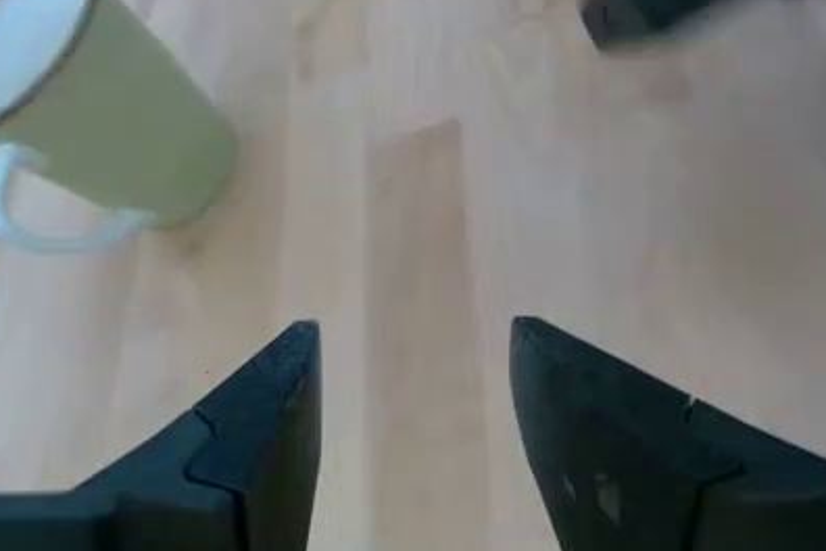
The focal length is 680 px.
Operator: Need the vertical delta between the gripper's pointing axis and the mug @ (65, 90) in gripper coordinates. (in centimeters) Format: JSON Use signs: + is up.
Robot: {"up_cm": 1.2}
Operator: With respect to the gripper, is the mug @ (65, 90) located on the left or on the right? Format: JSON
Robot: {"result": "left"}
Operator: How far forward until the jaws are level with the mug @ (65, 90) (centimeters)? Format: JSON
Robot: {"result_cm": 18.0}
